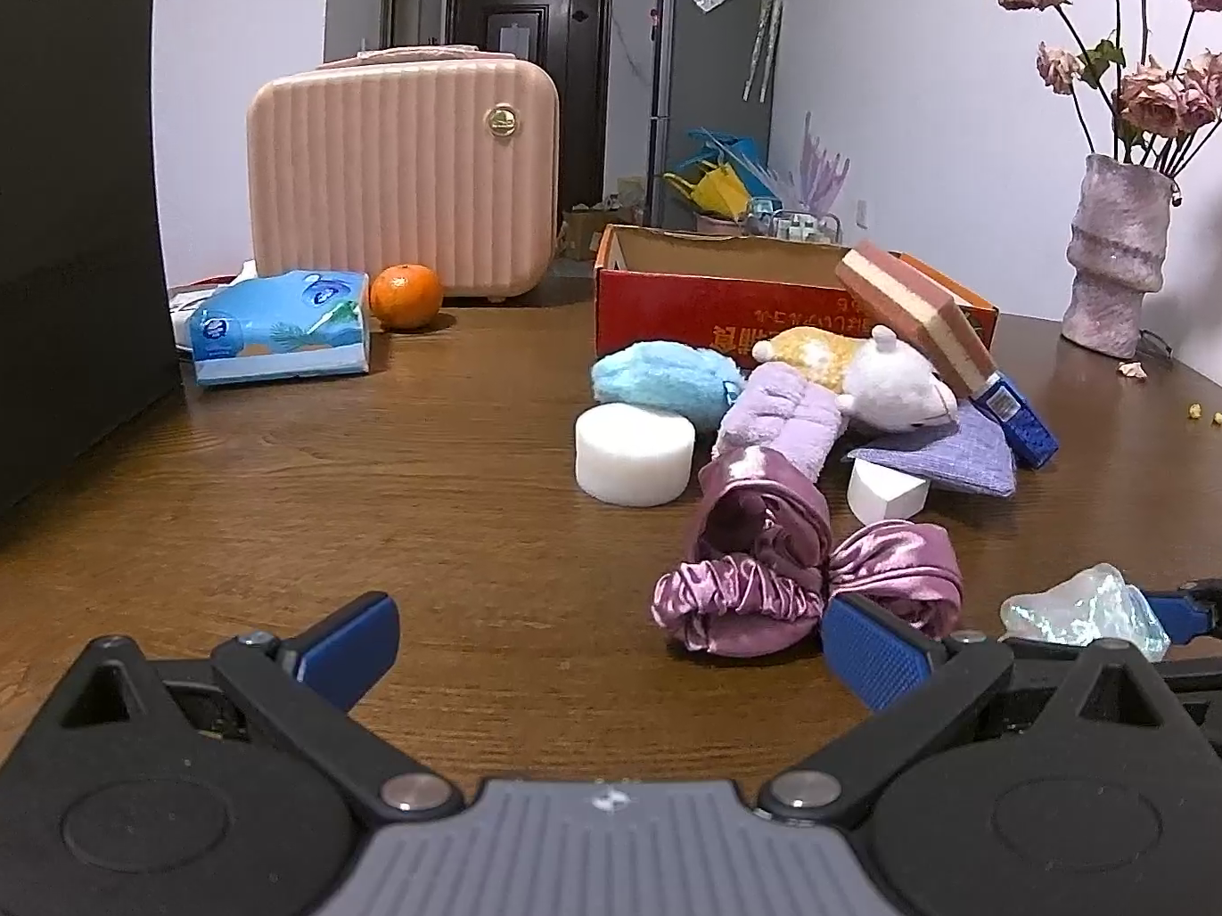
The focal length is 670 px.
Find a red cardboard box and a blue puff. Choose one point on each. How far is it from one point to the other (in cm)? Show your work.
Red cardboard box: at (723, 294), depth: about 47.6 cm
Blue puff: at (659, 374), depth: about 34.0 cm
Difference across the image: about 9.1 cm
Depth difference = 47.6 - 34.0 = 13.6 cm
Distance = sqrt(difference across the image^2 + depth difference^2) = sqrt(9.1^2 + 13.6^2) = 16.4 cm
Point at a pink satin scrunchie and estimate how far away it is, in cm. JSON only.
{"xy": [758, 576], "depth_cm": 22.6}
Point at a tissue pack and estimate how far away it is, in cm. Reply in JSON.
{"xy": [297, 322], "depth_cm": 42.9}
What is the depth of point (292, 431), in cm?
37.9
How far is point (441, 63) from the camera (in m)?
0.522
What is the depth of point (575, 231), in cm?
427.7
